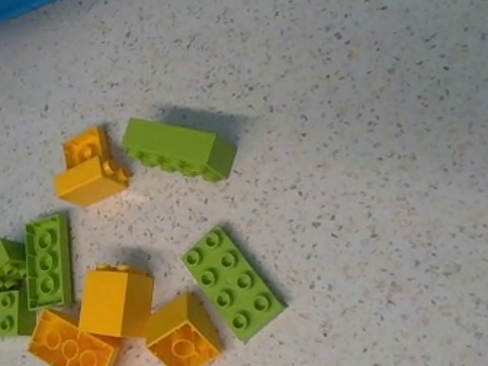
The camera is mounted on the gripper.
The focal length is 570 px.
<question>From the camera's view, does the orange lego at 182,334 sit to the right or to the left of the small green brick at 50,279?</question>
<answer>right</answer>
<question>width of the green lego at 246,304 more than 5 cm?</question>
<answer>no</answer>
<question>Getting the small green brick at 50,279 to the green lego at 246,304 means moving it which way on screen, right or left?</question>
<answer>right</answer>
<question>In the image, to move the small green brick at 50,279 to the orange lego at 182,334, is the direction down or up?</question>
<answer>down</answer>
